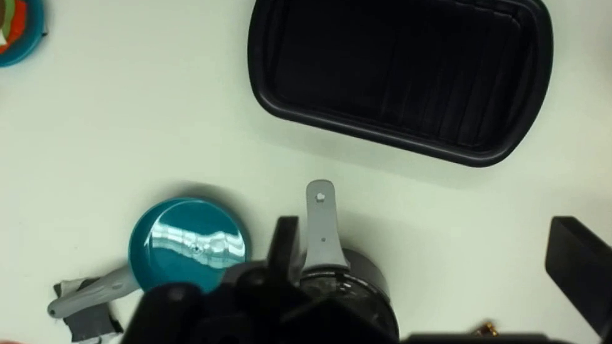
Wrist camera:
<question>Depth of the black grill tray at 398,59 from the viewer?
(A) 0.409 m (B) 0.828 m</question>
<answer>A</answer>
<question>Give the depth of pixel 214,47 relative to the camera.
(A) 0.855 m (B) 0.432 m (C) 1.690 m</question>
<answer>B</answer>
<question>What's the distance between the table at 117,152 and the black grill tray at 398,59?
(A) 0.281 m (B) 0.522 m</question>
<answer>A</answer>
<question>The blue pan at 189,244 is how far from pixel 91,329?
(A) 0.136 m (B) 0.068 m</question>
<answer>A</answer>
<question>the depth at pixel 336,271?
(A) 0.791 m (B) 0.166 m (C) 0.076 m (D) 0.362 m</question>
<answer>D</answer>
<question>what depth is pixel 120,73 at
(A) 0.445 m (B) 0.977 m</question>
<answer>A</answer>
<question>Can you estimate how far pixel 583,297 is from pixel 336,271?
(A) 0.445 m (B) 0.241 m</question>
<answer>B</answer>
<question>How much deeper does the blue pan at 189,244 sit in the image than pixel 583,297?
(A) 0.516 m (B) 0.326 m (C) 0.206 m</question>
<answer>B</answer>
